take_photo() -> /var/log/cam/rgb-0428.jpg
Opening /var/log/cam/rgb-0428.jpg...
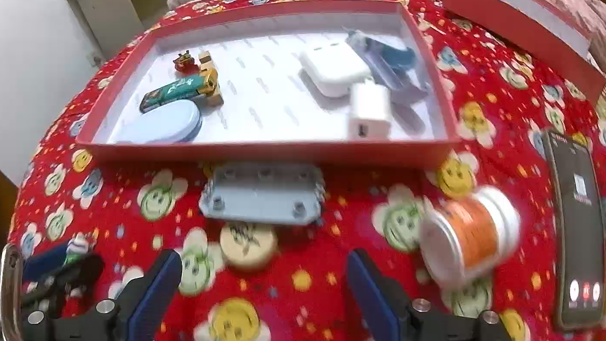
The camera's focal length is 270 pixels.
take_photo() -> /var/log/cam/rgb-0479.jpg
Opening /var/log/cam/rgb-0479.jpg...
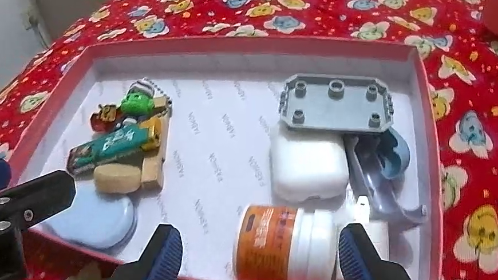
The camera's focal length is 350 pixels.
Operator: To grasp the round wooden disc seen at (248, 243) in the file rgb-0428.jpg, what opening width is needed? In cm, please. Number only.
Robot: 3.0
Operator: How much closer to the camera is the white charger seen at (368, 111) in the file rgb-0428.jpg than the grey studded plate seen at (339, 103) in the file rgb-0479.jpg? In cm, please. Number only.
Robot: 7.3
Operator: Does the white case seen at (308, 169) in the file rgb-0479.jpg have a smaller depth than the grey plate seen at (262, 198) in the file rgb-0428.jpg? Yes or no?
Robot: no
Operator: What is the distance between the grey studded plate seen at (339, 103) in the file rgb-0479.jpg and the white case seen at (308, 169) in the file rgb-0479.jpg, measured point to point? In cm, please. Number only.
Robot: 5.1
